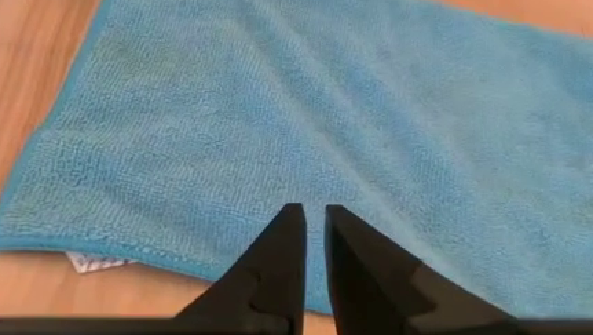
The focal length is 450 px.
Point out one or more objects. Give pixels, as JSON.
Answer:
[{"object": "towel", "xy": [313, 236]}]

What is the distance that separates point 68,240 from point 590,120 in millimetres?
275

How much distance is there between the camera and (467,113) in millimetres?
239

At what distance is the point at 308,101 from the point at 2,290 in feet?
0.513

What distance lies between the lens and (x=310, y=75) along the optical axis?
0.764 ft

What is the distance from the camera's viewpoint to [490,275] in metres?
0.203

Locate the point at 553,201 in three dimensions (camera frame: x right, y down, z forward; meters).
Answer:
(0.127, 0.017, 0.226)

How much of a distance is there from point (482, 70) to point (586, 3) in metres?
0.116

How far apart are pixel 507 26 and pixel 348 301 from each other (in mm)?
251

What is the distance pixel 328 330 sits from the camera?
0.182 meters

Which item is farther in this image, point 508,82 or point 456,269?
point 508,82

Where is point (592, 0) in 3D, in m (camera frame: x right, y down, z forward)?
(0.201, -0.114, 0.305)

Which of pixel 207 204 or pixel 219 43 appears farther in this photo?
pixel 219 43

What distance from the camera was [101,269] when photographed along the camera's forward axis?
177 mm

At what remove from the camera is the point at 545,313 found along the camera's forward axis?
7.86 inches

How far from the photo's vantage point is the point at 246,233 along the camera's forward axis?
0.193 meters

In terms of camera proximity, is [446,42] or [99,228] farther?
[446,42]

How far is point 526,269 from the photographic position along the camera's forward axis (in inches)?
8.17
